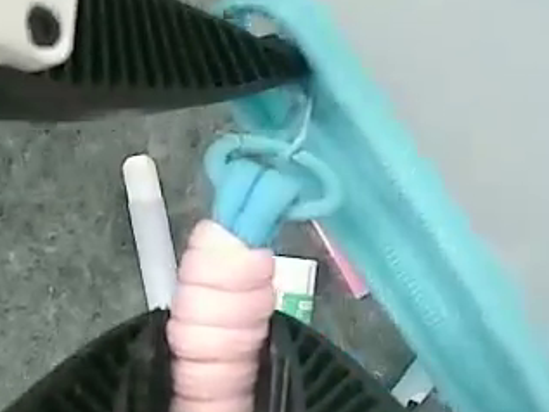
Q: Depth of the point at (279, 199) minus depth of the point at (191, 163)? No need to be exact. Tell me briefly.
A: Approximately -14 centimeters.
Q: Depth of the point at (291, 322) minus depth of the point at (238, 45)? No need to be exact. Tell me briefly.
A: Approximately -2 centimeters.
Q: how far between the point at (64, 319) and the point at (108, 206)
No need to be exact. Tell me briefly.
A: Just about 4 centimeters.
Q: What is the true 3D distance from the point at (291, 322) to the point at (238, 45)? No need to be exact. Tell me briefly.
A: Roughly 6 centimeters.
